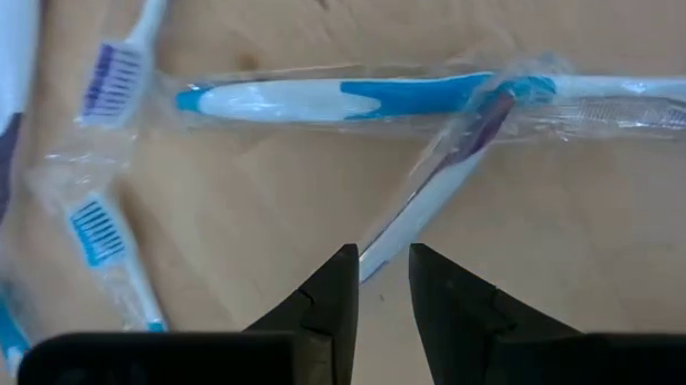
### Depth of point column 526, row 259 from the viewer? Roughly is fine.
12 cm

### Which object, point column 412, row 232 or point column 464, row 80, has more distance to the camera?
Point column 412, row 232

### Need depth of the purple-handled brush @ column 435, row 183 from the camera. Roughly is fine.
11 cm

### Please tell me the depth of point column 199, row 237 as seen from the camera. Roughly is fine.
14 cm

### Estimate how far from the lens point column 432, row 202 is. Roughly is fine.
12 cm

